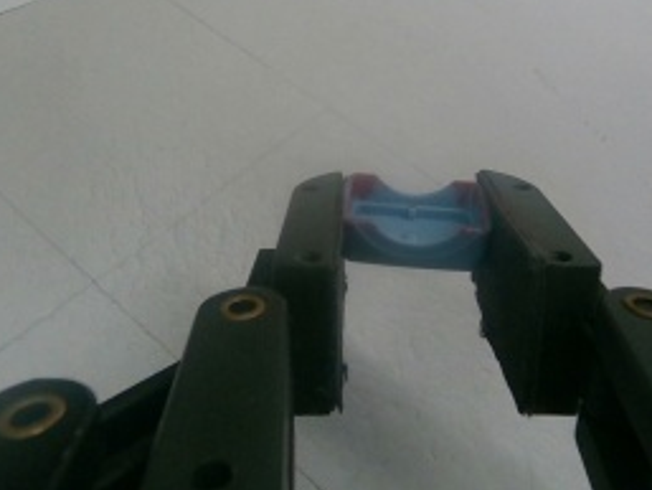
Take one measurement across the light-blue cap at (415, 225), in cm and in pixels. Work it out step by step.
True span ~ 1.1 cm
Edge pixels: (414, 265), (417, 194)
Span in pixels = sqrt((417 - 414)**2 + (265 - 194)**2) = 71 px
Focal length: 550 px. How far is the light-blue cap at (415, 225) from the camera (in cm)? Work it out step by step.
Distance = focal length * true span / span in pixels = 550 * 1.1 / 71 = 8.5 cm
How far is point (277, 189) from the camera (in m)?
0.161
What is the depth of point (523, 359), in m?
0.070
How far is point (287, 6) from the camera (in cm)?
21.9
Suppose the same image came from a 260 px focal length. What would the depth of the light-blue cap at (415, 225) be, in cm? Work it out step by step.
Distance = focal length * true span / span in pixels = 260 * 1.1 / 71 = 4.0 cm
